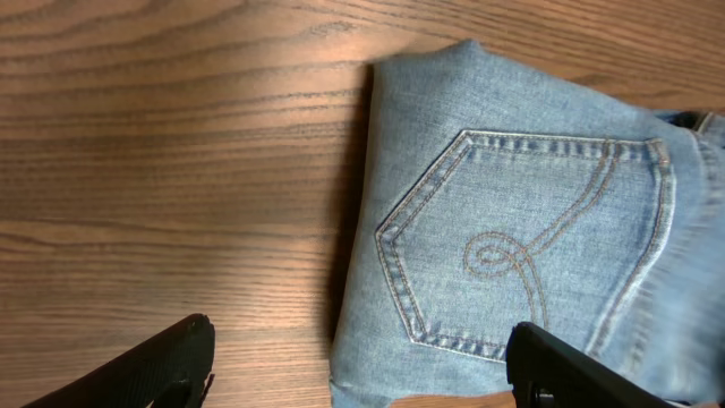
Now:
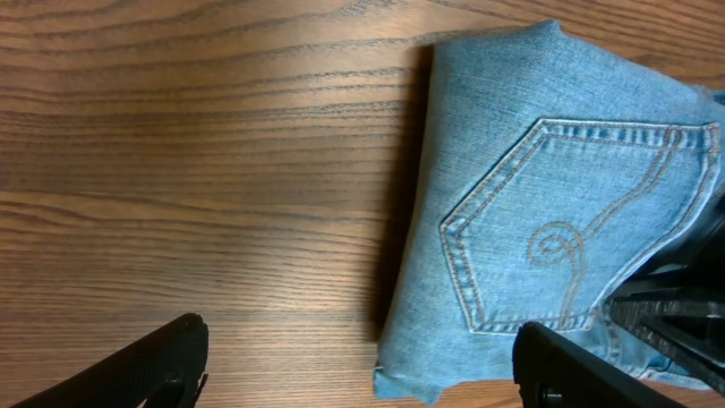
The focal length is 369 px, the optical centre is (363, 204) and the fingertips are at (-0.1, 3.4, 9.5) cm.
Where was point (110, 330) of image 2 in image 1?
[69, 358]
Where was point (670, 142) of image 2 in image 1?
[609, 154]
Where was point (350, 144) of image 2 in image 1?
[315, 163]
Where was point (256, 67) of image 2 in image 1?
[219, 89]
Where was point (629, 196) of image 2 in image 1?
[577, 208]
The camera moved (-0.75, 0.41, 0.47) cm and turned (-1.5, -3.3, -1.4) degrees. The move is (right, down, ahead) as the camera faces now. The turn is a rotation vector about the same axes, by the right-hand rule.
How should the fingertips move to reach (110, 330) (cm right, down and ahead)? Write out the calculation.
Same point in image 1: (69, 358)
Lens distortion: small
With the camera's turn undone = (69, 358) rotated by (1.5, 3.3, 1.4) degrees = (102, 334)
Shift in x = 102 - 110 = -8 px, too small to triangulate
Estimated depth ~ 22.1 cm
Right of the camera ~ -15.4 cm
Down from the camera ~ 7.6 cm
Offset = (right, down, depth) - fingertips = (-15.4, 7.6, 22.1) - (-0.1, 3.4, 9.5) = (-15.3, 4.2, 12.6) cm
If I closed now, would that point be between the fingertips? no
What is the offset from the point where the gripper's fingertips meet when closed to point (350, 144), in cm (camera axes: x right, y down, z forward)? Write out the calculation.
Same point in image 1: (315, 163)
Lens distortion: small
With the camera's turn undone = (315, 163) rotated by (1.5, 3.3, 1.4) degrees = (337, 153)
Shift in x = 337 - 350 = -13 px
Pixels from centre = 337 - 363 = -26 px
Depth = (focal length * move right - pixels from centre * move ahead) / shift = (369 * (-0.75) - (-26) * 0.47) / (-13) = (-276.75 - (-12.22)) / (-13) = -264.53 / (-13) = 20.3 cm
Right of the camera = (x - centre x) * depth / focal length = (350 - 363) * 20.3 / 369 = -0.7 cm
Down from the camera = (y - centre y) * depth / focal length = (144 - 204) * 20.3 / 369 = -3.3 cm
Offset = (right, down, depth) - fingertips = (-0.7, -3.3, 20.3) - (-0.1, 3.4, 9.5) = (-0.6, -6.7, 10.8) cm
If I closed now, would that point be between the fingertips? no
